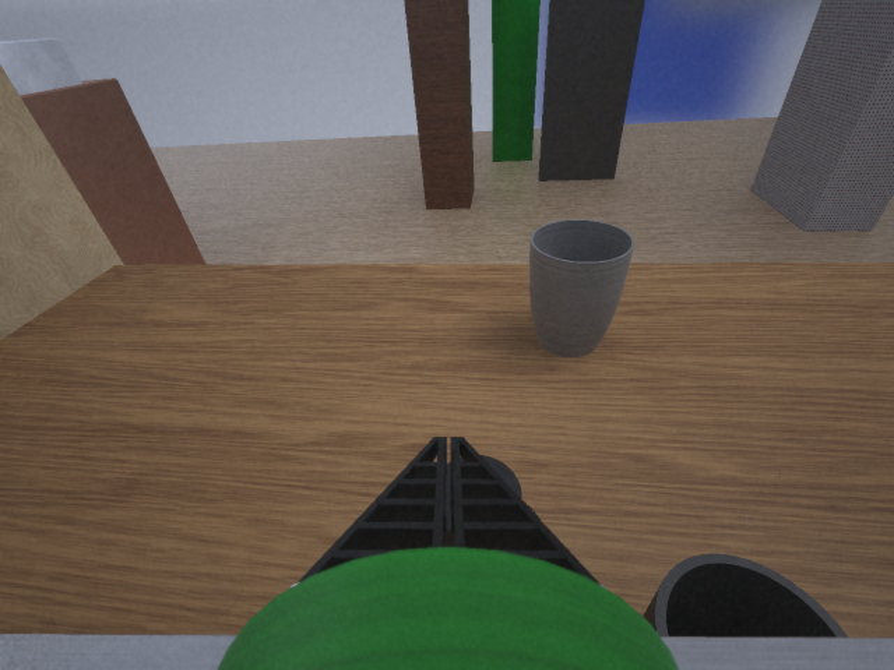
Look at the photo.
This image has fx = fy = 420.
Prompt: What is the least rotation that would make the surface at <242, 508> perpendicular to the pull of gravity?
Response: 0 deg.

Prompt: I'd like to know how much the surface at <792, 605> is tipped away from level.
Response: 90 deg.

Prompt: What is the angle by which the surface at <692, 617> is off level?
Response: 89 deg.

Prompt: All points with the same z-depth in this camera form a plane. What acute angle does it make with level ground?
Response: 52 deg.

